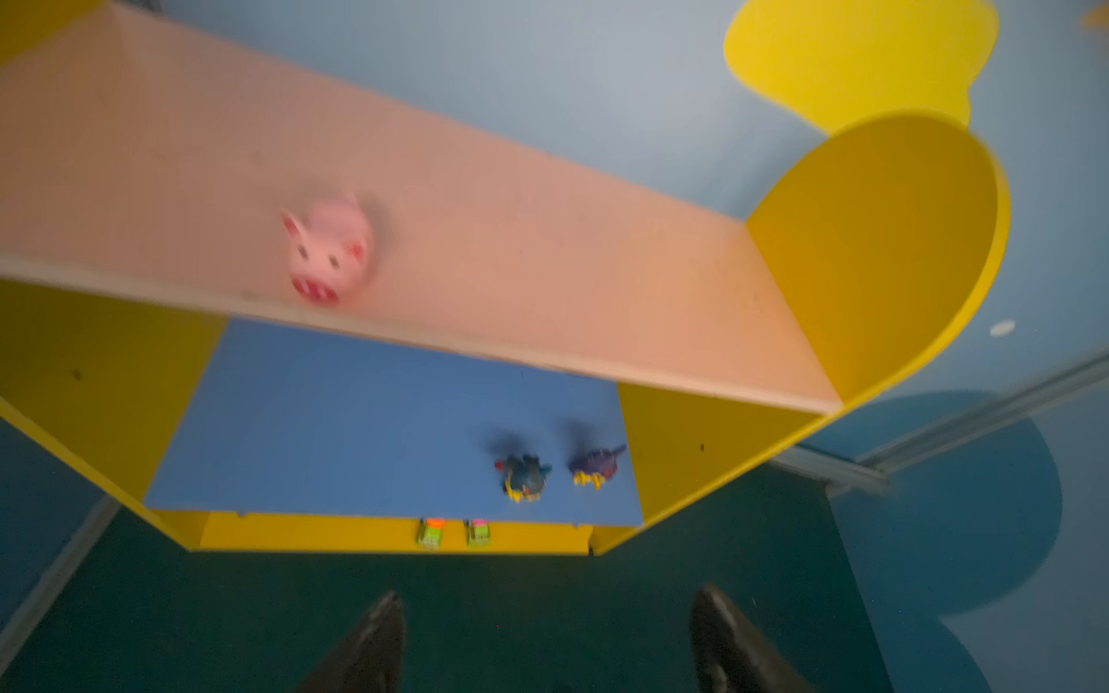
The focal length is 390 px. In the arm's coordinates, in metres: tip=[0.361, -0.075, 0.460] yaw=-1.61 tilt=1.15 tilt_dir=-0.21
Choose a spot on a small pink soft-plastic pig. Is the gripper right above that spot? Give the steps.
Small pink soft-plastic pig: pixel (332, 239)
Going straight down, the gripper lands at: (495, 621)
Offset right in the picture ≈ -0.087 m
Offset up in the picture ≈ 0.121 m
Picture right, in the arm's axes = (cos(yaw), sin(yaw)) = (cos(-1.61), sin(-1.61)) = (-0.039, -0.999)
Picture up, in the arm's axes = (-sin(yaw), cos(yaw)) = (0.999, -0.039)
Move = offset right * picture right + offset up * picture up = -0.087 * (-0.039, -0.999) + 0.121 * (0.999, -0.039) = (0.124, 0.082) m
New position = tip + move = (0.361, -0.075) + (0.124, 0.082) = (0.485, 0.007) m
Distance to move = sqrt(0.124^2 + 0.082^2) = 0.149 m
Lined up (within 0.02 m)? 0.149 >= 0.02, so no
